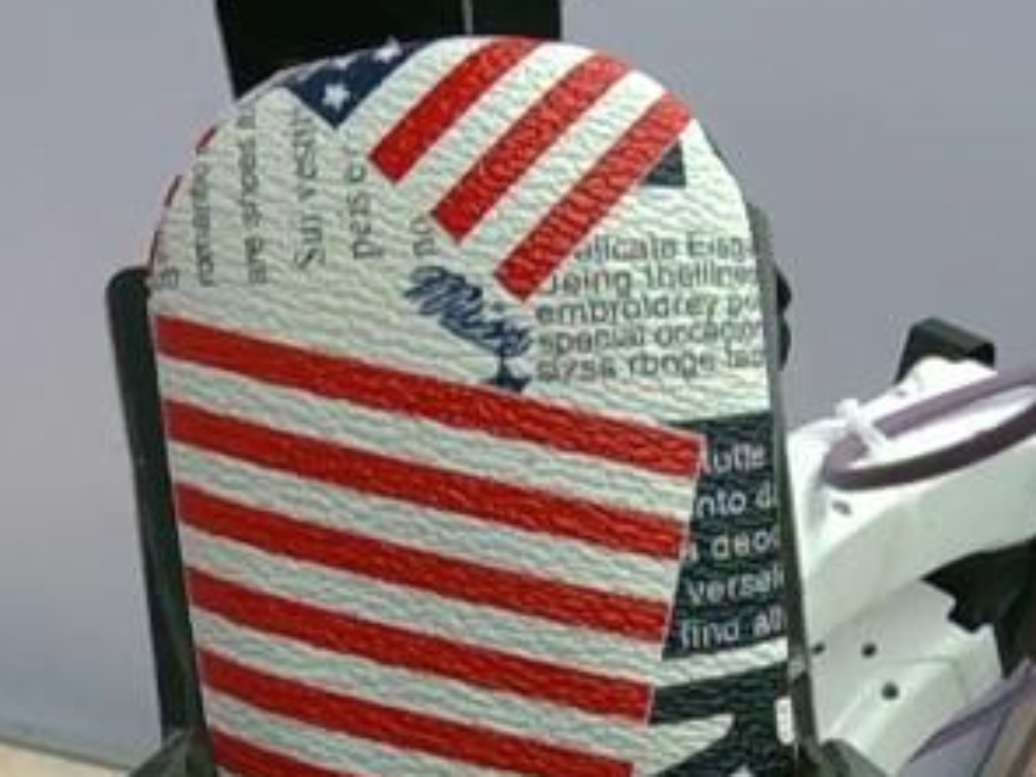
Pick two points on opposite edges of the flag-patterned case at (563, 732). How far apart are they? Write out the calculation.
True span ≈ 5.7 cm
Opposite edges: (220, 775), (790, 705)
Span in the image = √((790 − 220)² + (775 − 705)²) = 574 px
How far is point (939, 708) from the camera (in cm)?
52.4
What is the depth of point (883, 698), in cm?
50.2
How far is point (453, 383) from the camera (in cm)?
12.3
